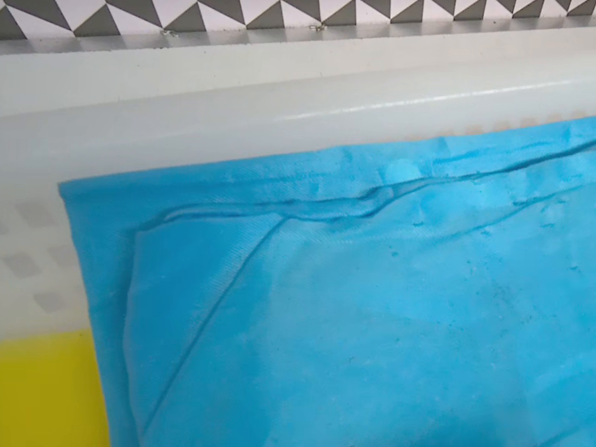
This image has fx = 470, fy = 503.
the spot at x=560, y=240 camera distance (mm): 141
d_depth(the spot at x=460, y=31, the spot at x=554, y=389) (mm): 238
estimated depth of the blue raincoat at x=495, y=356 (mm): 126
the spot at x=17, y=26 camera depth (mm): 352
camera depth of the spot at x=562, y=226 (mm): 143
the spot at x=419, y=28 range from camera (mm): 356
